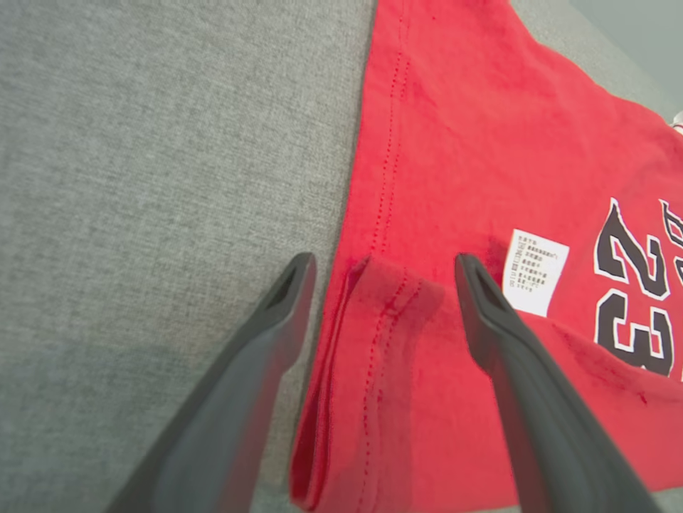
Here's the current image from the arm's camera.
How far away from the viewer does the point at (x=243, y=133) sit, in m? around 0.111 meters
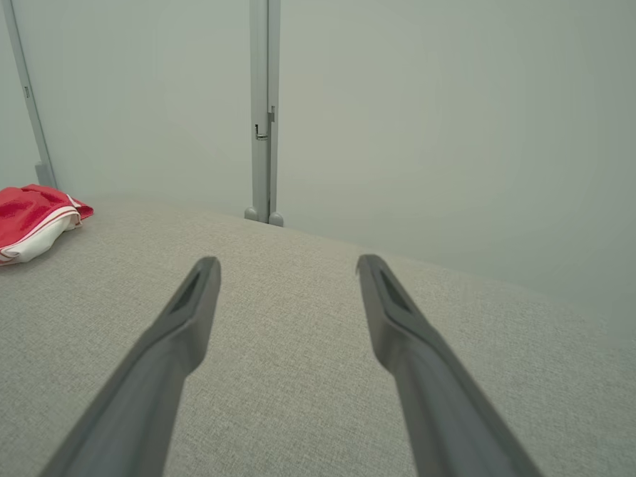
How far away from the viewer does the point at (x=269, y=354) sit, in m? around 0.278 meters
